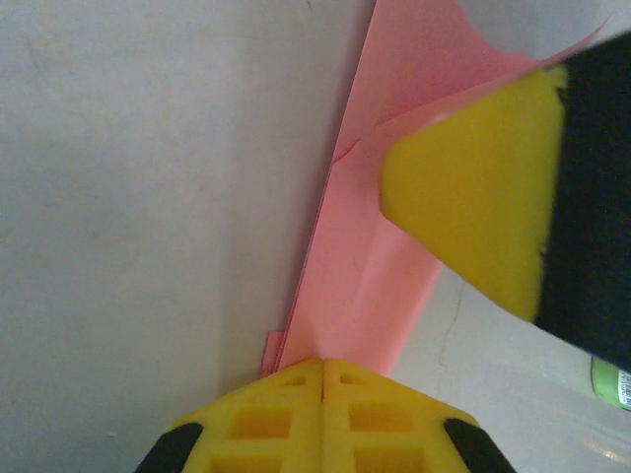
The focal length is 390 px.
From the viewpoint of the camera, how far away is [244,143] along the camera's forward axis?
79 millimetres

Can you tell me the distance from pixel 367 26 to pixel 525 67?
76 millimetres

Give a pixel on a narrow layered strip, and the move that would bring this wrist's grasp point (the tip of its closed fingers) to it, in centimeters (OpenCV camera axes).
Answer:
[345,286], offset (0.6, -2.2, 0.4)

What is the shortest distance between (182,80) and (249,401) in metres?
0.061

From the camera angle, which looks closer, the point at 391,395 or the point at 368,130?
the point at 391,395

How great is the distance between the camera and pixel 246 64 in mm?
78

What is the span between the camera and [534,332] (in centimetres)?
15.9

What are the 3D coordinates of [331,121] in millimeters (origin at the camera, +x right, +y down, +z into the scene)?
(4, -27, 92)

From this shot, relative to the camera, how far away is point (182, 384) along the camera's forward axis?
7.6 cm

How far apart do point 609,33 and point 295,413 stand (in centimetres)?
21.6

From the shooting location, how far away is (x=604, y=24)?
0.566 feet

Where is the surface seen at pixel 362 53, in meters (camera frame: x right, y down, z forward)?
(0.011, -0.045, 0.095)

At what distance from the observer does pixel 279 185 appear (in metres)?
0.085

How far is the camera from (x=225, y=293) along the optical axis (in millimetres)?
80

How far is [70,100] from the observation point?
2.44 inches

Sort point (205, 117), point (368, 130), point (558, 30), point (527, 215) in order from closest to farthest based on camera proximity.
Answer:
point (527, 215), point (205, 117), point (368, 130), point (558, 30)

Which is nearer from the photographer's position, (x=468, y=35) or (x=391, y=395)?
(x=391, y=395)

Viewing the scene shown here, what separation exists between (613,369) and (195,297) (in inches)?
8.23
